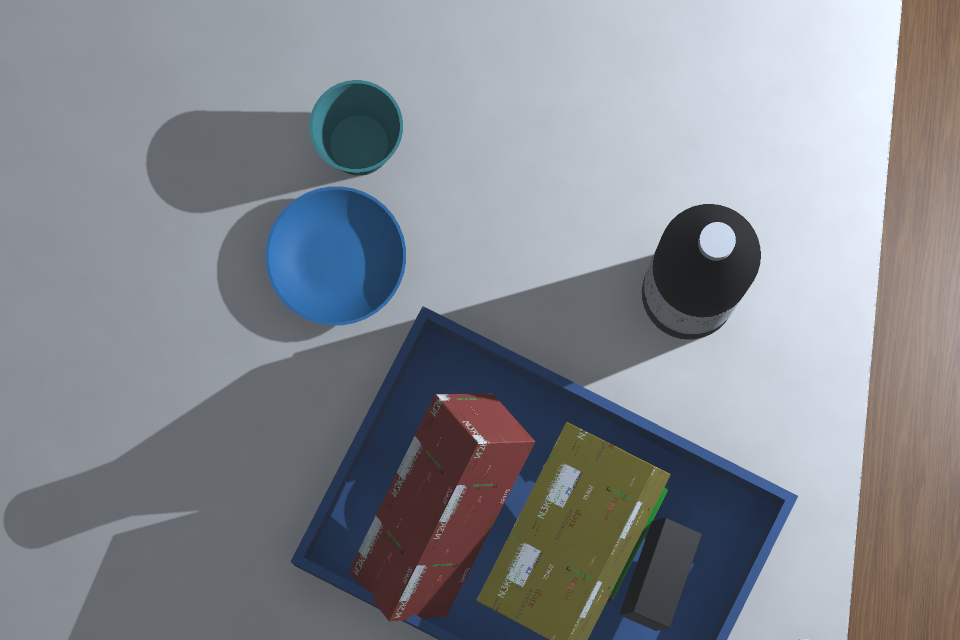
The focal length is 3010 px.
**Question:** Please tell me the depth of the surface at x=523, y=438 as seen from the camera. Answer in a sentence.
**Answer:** The camera sees the surface at x=523, y=438 at a depth of 263 cm.

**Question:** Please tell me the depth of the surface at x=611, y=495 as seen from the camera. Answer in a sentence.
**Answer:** The camera sees the surface at x=611, y=495 at a depth of 264 cm.

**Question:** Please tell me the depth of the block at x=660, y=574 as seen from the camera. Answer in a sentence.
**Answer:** The camera sees the block at x=660, y=574 at a depth of 270 cm.

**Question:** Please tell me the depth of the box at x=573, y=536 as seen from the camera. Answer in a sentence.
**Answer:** The camera sees the box at x=573, y=536 at a depth of 265 cm.

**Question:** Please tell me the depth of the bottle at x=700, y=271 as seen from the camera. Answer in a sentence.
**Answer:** The camera sees the bottle at x=700, y=271 at a depth of 254 cm.

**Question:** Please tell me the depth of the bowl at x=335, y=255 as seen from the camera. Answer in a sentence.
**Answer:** The camera sees the bowl at x=335, y=255 at a depth of 281 cm.

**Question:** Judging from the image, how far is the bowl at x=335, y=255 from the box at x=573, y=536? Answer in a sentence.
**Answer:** The box at x=573, y=536 lies at a distance from the bowl at x=335, y=255 of about 37 cm.

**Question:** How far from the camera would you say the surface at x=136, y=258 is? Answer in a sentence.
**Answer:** In camera coordinates, the surface at x=136, y=258 has a depth of 281 cm.

